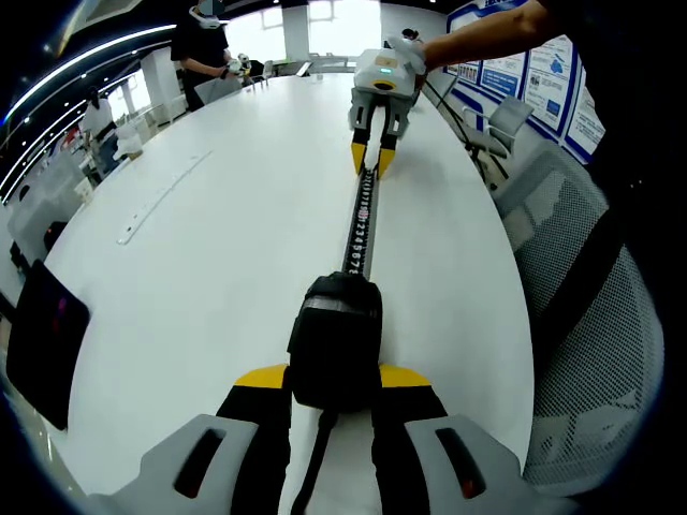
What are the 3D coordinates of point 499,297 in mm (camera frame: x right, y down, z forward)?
(181, 40, 203)

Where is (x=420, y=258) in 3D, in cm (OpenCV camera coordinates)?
(9.0, -0.4, 23.6)

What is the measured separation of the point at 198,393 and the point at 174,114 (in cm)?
558.0

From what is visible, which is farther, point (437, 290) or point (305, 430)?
point (437, 290)

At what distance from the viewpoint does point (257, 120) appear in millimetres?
547

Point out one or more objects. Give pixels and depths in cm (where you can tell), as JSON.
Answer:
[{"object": "blade", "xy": [361, 220], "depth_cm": 26.1}, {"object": "mesh chair", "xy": [585, 322]}]

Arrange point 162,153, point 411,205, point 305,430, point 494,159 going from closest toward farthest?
point 305,430, point 411,205, point 162,153, point 494,159

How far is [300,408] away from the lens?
14.9cm

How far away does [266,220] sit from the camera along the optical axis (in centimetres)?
27.3

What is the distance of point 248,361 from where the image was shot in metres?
0.173

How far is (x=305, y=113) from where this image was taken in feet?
1.835

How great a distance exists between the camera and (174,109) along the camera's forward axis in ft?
10.084

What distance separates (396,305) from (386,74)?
25.5 cm

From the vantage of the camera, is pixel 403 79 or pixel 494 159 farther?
pixel 494 159

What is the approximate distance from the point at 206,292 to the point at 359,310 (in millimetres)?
185

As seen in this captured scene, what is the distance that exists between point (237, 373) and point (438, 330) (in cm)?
18.4

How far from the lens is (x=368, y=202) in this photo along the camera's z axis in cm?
28.0

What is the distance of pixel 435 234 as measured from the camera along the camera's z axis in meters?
0.256
